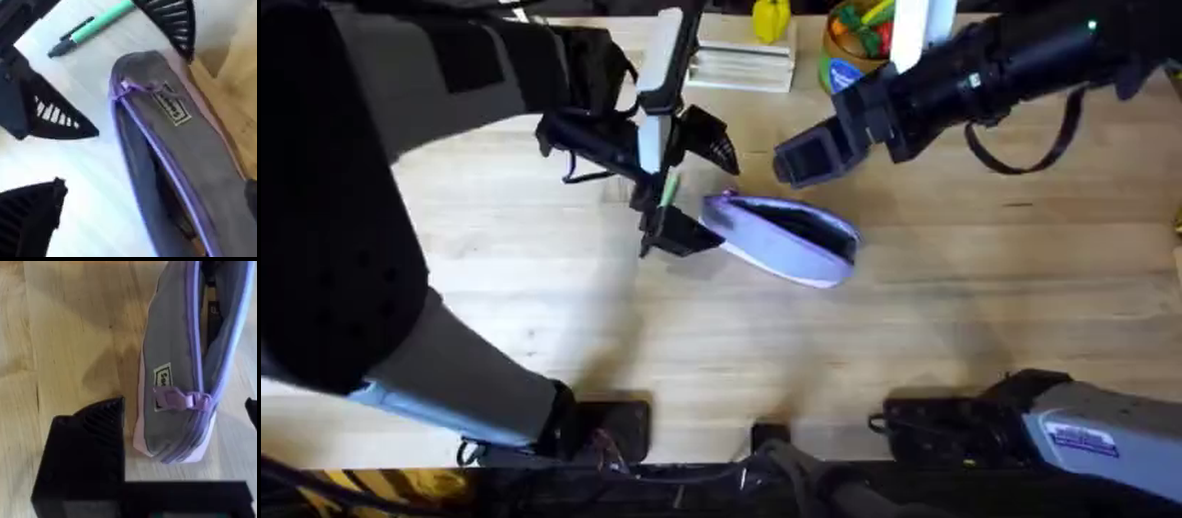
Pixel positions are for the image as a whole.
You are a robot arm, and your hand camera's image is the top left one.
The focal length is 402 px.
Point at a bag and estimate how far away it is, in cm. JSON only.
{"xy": [180, 177], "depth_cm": 30.0}
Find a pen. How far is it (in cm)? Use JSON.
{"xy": [92, 29], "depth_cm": 41.1}
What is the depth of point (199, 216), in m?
0.30
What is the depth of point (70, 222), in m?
0.43
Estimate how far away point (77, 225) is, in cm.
43.0
